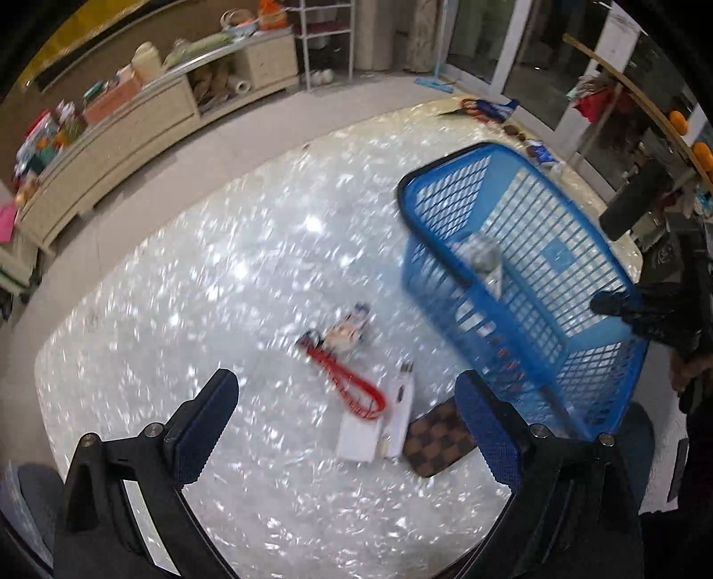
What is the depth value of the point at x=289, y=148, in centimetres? 107.0 cm.
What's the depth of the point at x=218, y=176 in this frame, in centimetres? 100.3 cm.
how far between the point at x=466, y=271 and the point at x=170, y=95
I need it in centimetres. 147.0 cm.
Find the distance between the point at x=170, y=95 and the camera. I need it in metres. 0.812 m.
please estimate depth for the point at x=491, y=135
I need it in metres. 0.443 m.
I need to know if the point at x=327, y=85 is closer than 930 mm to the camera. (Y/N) N.
